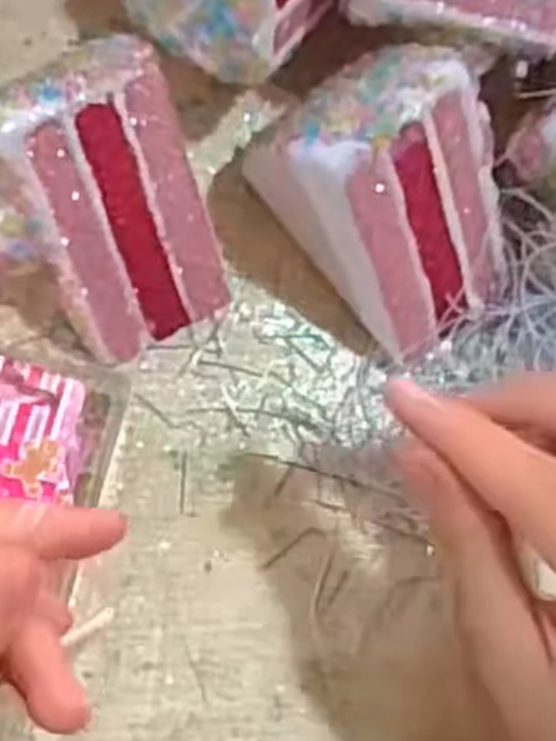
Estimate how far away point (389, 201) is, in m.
0.29
